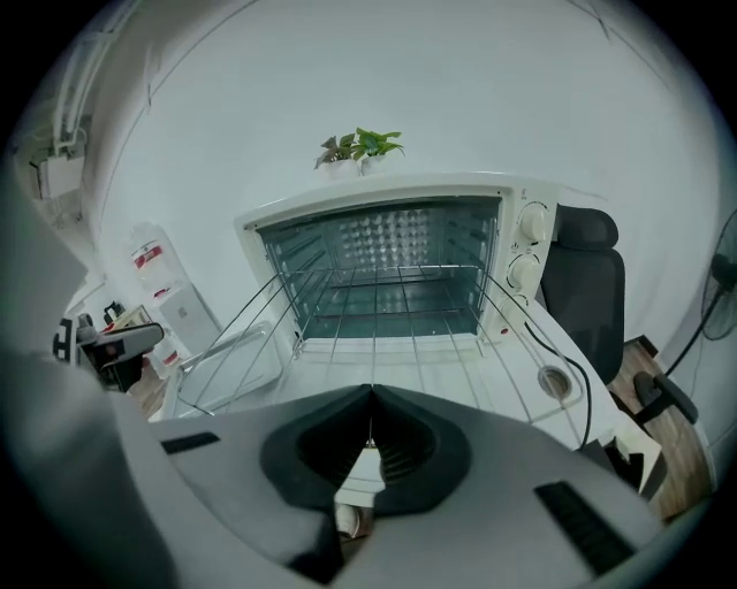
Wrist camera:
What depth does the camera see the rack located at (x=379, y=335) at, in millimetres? 315
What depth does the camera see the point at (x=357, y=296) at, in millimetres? 435
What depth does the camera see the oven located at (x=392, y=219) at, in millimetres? 404
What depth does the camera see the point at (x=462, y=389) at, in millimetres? 219
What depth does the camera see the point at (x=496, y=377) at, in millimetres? 217
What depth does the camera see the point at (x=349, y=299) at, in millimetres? 430
